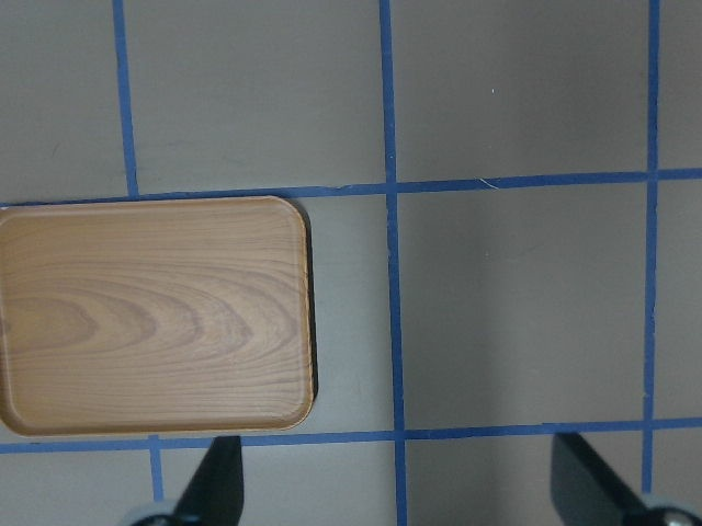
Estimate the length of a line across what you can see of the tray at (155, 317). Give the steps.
True size: about 22.5 cm
Edges: (149, 202), (157, 431)
Size in pixels = sqrt((157 - 149)^2 + (431 - 202)^2) = 229 px
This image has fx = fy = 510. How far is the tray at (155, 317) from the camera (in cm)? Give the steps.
Depth = focal length * true size / size in pixels = 510 * 22.5 / 229 = 50.1 cm
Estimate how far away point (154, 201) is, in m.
0.481
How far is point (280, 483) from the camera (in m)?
0.507
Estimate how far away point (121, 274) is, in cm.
48.7
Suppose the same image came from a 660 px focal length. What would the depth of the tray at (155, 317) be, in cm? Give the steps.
Depth = focal length * true size / size in pixels = 660 * 22.5 / 229 = 64.8 cm
